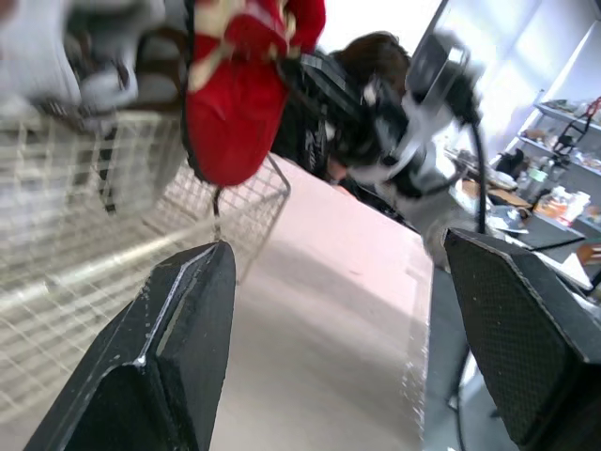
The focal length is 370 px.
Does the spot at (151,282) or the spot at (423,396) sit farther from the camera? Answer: spot at (423,396)
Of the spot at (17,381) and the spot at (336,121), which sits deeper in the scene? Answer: spot at (336,121)
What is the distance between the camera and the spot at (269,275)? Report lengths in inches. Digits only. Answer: 15
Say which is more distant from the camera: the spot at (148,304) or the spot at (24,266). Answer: spot at (24,266)
